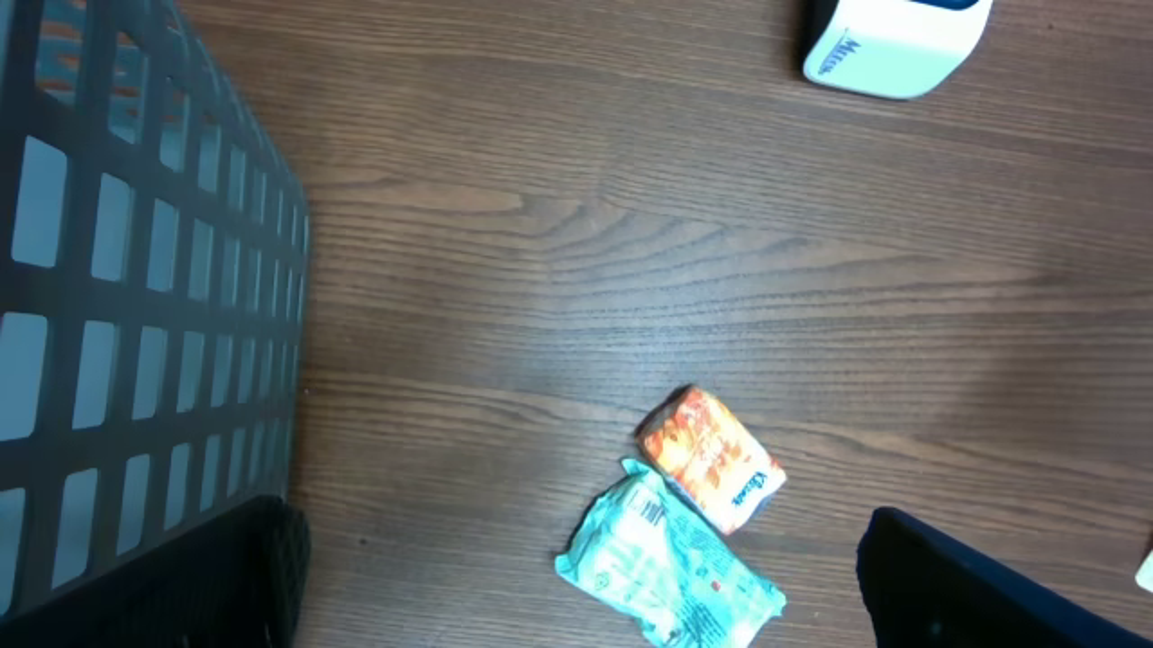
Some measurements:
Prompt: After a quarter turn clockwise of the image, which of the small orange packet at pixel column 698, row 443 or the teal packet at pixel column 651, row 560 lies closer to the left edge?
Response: the teal packet

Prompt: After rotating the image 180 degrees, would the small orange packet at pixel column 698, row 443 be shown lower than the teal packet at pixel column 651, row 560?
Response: yes

